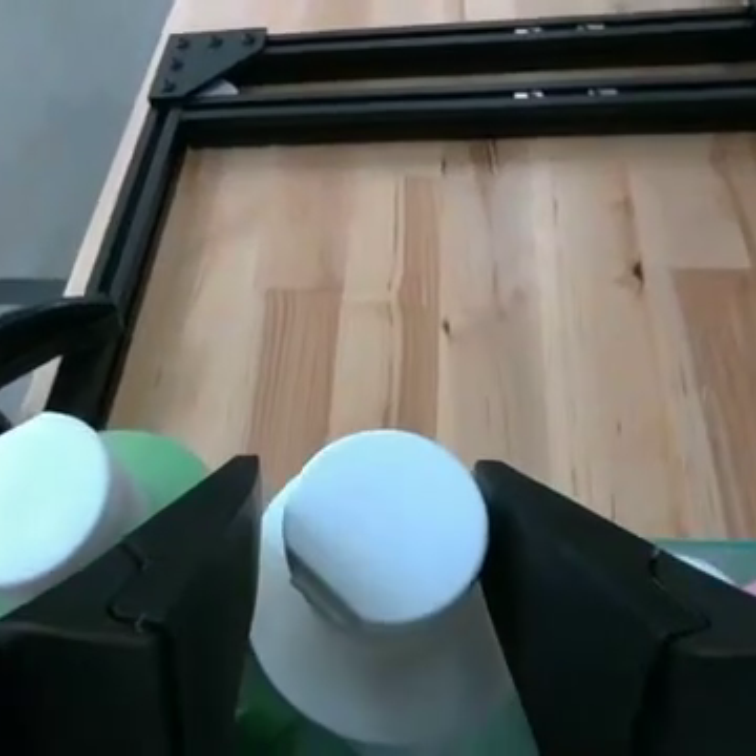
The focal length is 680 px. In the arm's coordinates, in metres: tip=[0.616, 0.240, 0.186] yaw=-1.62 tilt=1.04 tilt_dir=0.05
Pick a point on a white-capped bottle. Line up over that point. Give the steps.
White-capped bottle: pixel (376, 528)
Going straight down, the gripper lands at: (370, 504)
Offset right in the image ≈ 0.003 m
Offset up in the image ≈ -0.011 m
Image right, in the arm's axes = (cos(yaw), sin(yaw)) = (cos(-1.62), sin(-1.62)) = (-0.049, -0.999)
Image up, in the arm's axes = (-sin(yaw), cos(yaw)) = (0.999, -0.049)
Move = offset right × image right + offset up × image up = 0.003 × (-0.049, -0.999) + (-0.011) × (0.999, -0.049) = (-0.011, -0.002) m
Target = tip + move = (0.616, 0.240) + (-0.011, -0.002) = (0.605, 0.238) m
Length of the move = √((-0.011)² + (-0.002)²) = 0.011 m
Already lined up (within 0.02 m)? 0.011 < 0.02, so yes
